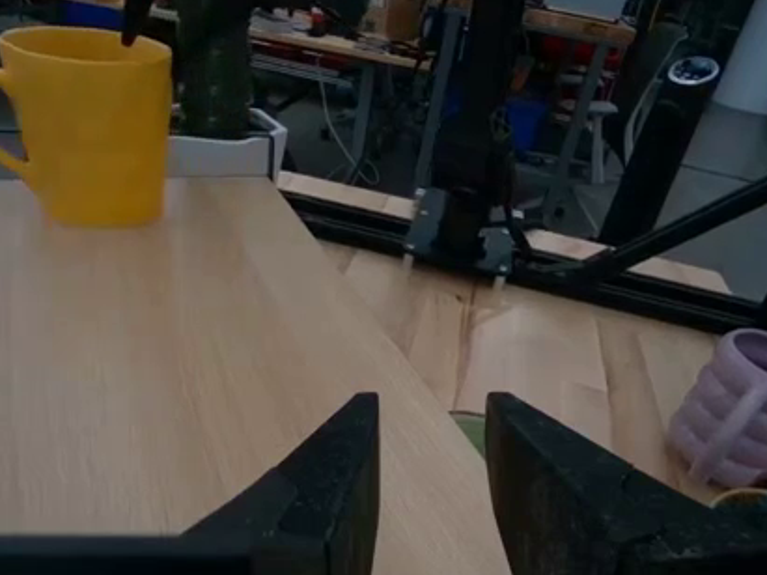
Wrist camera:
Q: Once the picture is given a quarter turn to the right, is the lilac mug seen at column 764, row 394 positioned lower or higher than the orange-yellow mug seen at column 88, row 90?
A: lower
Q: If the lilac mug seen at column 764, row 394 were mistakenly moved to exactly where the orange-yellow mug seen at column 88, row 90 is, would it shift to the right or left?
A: left
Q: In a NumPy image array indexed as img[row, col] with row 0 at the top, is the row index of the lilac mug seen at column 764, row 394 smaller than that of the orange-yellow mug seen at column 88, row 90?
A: no
